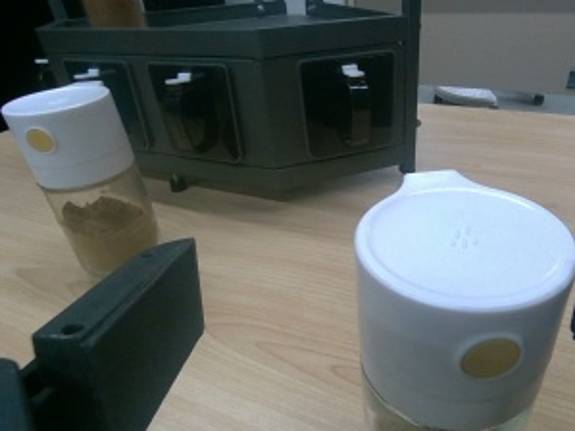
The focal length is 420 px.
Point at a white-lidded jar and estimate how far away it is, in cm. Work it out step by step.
Pixel: (468, 260)
Edge pixels: (359, 315), (561, 311)
Size in the image = sqrt((561 - 359)**2 + (315 - 311)**2) = 202 px
Real size ~ 4.7 cm
Depth = focal length * real size / size in the image = 420 * 4.7 / 202 = 9.8 cm
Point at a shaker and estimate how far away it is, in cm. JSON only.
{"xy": [66, 126], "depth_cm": 22.7}
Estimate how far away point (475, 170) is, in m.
0.421
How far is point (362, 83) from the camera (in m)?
0.296
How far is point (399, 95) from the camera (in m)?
0.322
